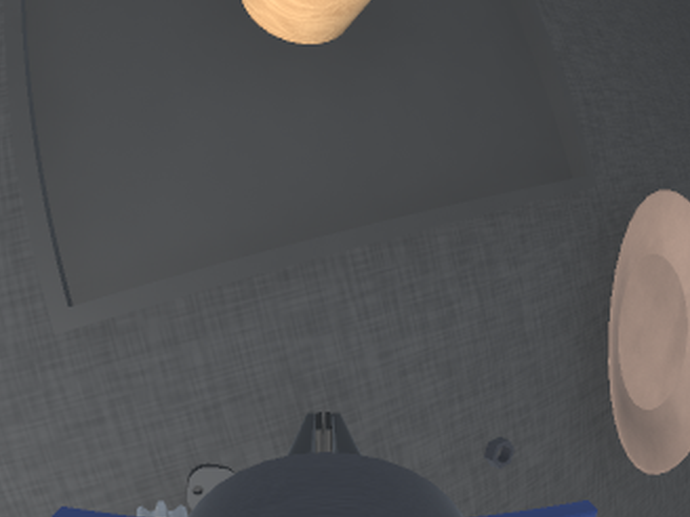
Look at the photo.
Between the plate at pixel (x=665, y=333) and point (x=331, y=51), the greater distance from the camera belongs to the plate at pixel (x=665, y=333).
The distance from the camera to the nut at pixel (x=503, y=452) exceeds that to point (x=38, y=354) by 7cm.
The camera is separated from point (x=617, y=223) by 26cm.
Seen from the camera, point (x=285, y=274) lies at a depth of 17cm.
